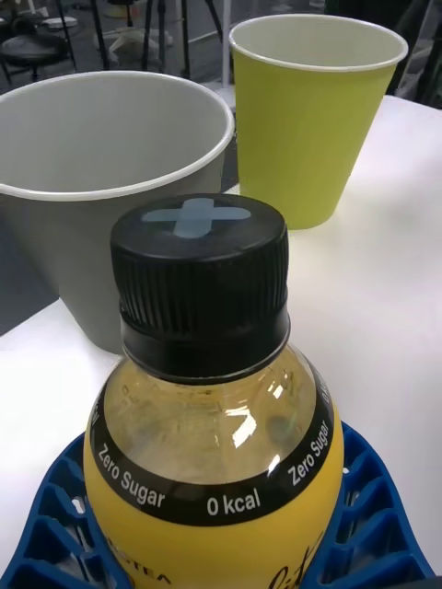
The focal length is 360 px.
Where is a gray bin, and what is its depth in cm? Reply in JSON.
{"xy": [91, 184], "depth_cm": 40.0}
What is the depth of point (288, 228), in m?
0.553
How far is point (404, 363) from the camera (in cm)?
40.4
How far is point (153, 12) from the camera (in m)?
2.665
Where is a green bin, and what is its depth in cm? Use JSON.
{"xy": [309, 128], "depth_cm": 41.8}
